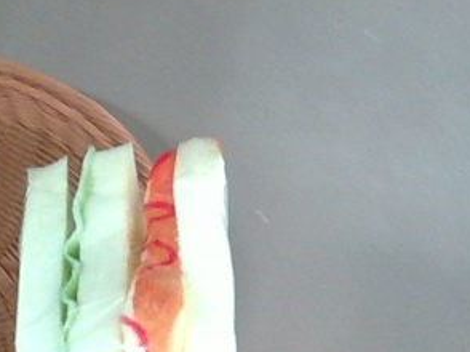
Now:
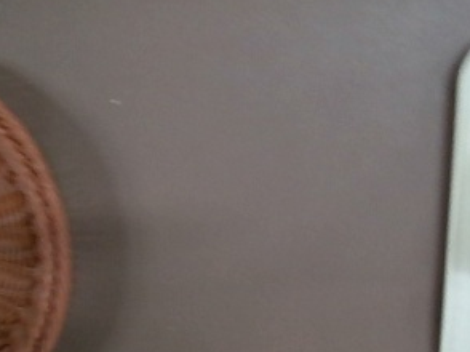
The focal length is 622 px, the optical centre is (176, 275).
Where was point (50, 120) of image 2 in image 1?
hidden
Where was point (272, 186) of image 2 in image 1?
[375, 344]
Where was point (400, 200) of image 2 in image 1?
out of view
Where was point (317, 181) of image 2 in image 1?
out of view
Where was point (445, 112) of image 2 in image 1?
out of view
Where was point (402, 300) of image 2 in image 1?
out of view
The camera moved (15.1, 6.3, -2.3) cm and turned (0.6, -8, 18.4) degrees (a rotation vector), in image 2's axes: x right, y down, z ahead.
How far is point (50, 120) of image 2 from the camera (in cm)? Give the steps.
Same point in image 1: hidden, so can't triangulate
Depth ≈ 46.7 cm
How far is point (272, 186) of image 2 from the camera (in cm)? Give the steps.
Same point in image 1: (375, 344)
Lens distortion: small
With the camera's turn undone = (375, 344) rotated by (-0.6, 8, -18.4) degrees = (488, 270)
Shift in x = 488 − 272 = 216 px
Pixels from centre = 488 − 176 = 312 px
Depth = (focal length × move right − pixels from centre × move ahead) ÷ shift = (622 × 15.1 − 312 × (-2.3)) ÷ 216 = (9392.2 − (-717.6)) ÷ 216 = 10109.8 ÷ 216 = 46.8 cm
